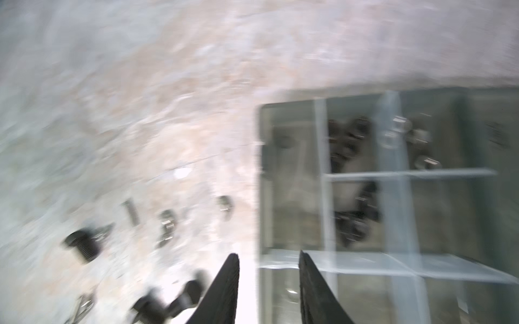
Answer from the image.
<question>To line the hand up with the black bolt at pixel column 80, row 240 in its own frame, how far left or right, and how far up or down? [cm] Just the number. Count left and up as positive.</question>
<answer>(+24.4, -10.9)</answer>
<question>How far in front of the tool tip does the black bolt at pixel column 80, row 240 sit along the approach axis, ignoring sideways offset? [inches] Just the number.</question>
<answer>4.3</answer>
